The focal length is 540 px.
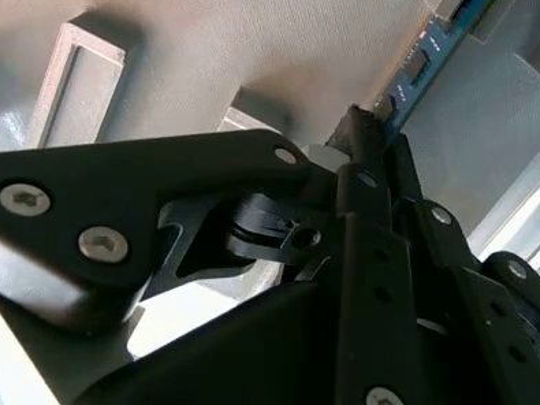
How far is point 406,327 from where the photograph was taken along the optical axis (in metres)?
0.08

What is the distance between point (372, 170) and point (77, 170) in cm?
6.6

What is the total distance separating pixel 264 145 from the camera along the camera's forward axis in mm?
117

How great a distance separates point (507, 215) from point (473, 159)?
2.9 centimetres

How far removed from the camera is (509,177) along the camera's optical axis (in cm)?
16.6

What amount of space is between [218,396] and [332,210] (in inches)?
2.15

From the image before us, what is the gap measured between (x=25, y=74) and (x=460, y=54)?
4.98 inches

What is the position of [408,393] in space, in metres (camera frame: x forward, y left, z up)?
(0.069, -0.018, -0.025)

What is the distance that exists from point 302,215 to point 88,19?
0.284ft

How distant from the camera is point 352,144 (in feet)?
0.46

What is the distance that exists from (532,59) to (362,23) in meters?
0.05

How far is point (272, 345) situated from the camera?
0.254 feet

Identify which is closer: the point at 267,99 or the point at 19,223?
the point at 19,223

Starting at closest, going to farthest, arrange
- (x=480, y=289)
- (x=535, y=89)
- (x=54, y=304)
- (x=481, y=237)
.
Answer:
(x=54, y=304) < (x=480, y=289) < (x=535, y=89) < (x=481, y=237)

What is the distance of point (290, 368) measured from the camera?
7.5 centimetres

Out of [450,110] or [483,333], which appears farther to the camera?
[450,110]

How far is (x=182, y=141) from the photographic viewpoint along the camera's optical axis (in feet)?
0.35

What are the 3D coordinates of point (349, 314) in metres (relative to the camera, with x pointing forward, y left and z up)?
(0.078, -0.012, -0.016)

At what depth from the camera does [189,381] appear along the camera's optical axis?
0.07m

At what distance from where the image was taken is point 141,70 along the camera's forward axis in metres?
0.16

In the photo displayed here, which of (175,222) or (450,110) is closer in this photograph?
(175,222)

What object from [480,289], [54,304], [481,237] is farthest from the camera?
[481,237]

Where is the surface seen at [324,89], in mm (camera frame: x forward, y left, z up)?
(157, -16, 33)
